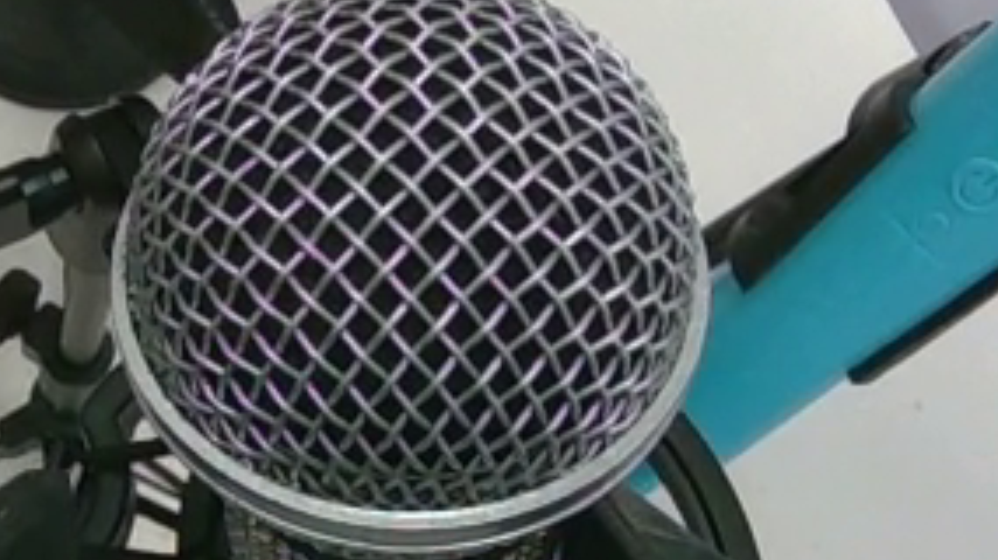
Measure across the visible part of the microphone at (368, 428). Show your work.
True size ≈ 4.2 cm
Edges: (113, 327), (575, 511)
Size in the image = √((575 − 113)² + (511 − 327)²) = 497 px
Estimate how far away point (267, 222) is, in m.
0.109
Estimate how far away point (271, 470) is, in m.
0.114
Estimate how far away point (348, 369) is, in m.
0.108
